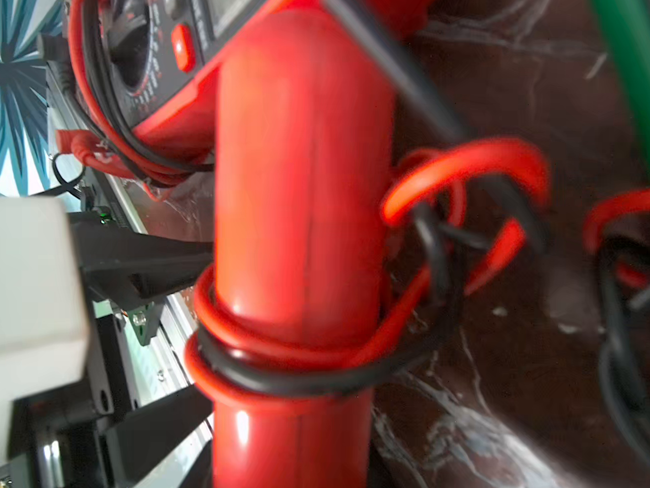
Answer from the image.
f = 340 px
At what distance from the camera does the surface at 69,293 appear (centimetres)? Answer: 6.3 cm.
At what distance from the camera does the surface at 23,256 appear (centimetres)? Answer: 6.0 cm.
At what distance from the camera does the surface at 441,423 appear (centimetres)? Answer: 11.9 cm.
At what distance from the camera does the surface at 132,347 appear (centimetres)? Answer: 33.0 cm.
At what distance from the camera does the surface at 618,8 appear (centimetres)? Answer: 8.0 cm.
